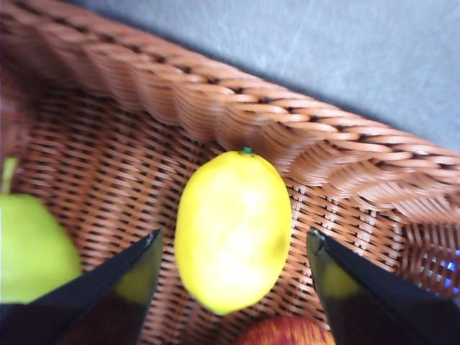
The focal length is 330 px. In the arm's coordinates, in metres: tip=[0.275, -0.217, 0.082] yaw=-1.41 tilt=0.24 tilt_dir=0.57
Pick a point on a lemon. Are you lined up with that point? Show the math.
Lemon: pixel (231, 231)
Spot straight below the gripper: (237, 232)
Gap right in the picture ≈ -0.002 m
Gap up in the picture ≈ 0.000 m
Picture right, in the arm's axes = (cos(yaw), sin(yaw)) = (cos(-1.41), sin(-1.41)) = (0.160, -0.987)
Picture up, in the arm's axes = (-sin(yaw), cos(yaw)) = (0.987, 0.160)
Move = gap right * picture right + gap up * picture up = -0.002 * (0.160, -0.987) + 0.000 * (0.987, 0.160) = (0.000, 0.002) m
New position = tip + move = (0.275, -0.217) + (0.000, 0.002) = (0.275, -0.215) m
Length of the move = sqrt(0.000^2 + 0.002^2) = 0.002 m
Lined up (within 0.02 m)? 0.002 < 0.02, so yes
